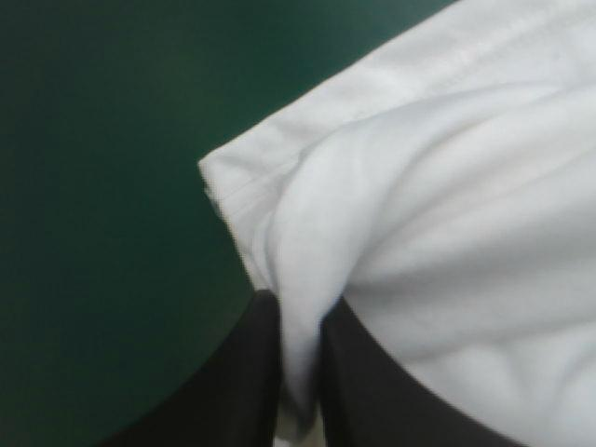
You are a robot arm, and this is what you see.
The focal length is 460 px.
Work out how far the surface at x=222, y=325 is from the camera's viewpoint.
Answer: approximately 6.5 inches
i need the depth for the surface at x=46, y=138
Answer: approximately 7.5 inches
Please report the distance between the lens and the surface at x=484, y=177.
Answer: approximately 5.0 inches
